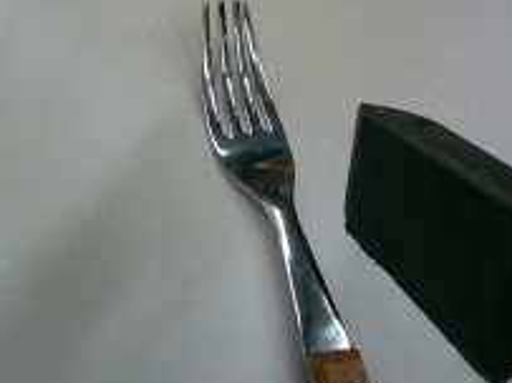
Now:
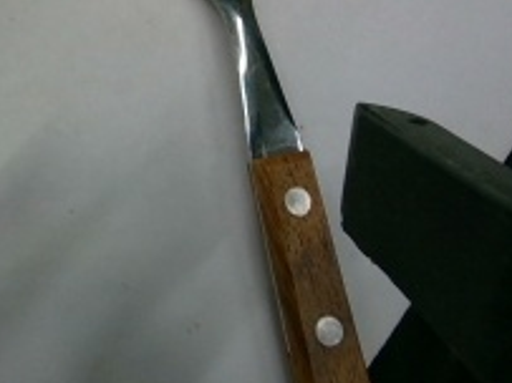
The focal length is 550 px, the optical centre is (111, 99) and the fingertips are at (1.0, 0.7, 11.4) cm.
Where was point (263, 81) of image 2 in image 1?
[311, 283]
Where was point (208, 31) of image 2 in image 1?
[258, 232]
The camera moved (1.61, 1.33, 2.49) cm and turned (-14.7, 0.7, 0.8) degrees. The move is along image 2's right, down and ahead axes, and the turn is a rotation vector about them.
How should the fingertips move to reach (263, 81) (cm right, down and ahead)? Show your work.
Same point in image 1: (311, 283)
Lens distortion: small
With the camera's turn undone = (311, 283) rotated by (14.7, -0.7, -0.8) degrees = (295, 133)
Parallax in y = 133 - 81 = 52 px
Pixels from centre = 133 - 99 = 34 px
Depth = (focal length · move down - pixels from centre · move ahead) / parallax = (550 · 1.33 - 34 · 2.49) / 52 = (731.5 - 84.66) / 52 = 646.84 / 52 = 12.4 cm
Right of the camera = (x - centre x) · depth / focal length = (263 - 111) · 12.4 / 550 = 3.4 cm
Down from the camera = (y - centre y) · depth / focal length = (81 - 99) · 12.4 / 550 = -0.4 cm
Offset = (right, down, depth) - fingertips = (3.4, -0.4, 12.4) - (1.0, 0.7, 11.4) = (2.4, -1.1, 1.0) cm
Between the fingers? maybe
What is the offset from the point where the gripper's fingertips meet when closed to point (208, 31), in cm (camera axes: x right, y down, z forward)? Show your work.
Same point in image 1: (258, 232)
Lens distortion: small
With the camera's turn undone = (258, 232) rotated by (14.7, -0.7, -0.8) degrees = (248, 86)
Parallax in y = 86 - 31 = 55 px
Pixels from centre = 86 - 99 = -13 px
Depth = (focal length · move down - pixels from centre · move ahead) / parallax = (550 · 1.33 - (-13) · 2.49) / 55 = (731.5 - (-32.37)) / 55 = 763.87 / 55 = 13.9 cm
Right of the camera = (x - centre x) · depth / focal length = (208 - 111) · 13.9 / 550 = 2.5 cm
Down from the camera = (y - centre y) · depth / focal length = (31 - 99) · 13.9 / 550 = -1.7 cm
Offset = (right, down, depth) - fingertips = (2.5, -1.7, 13.9) - (1.0, 0.7, 11.4) = (1.5, -2.4, 2.5) cm
Between the fingers? no
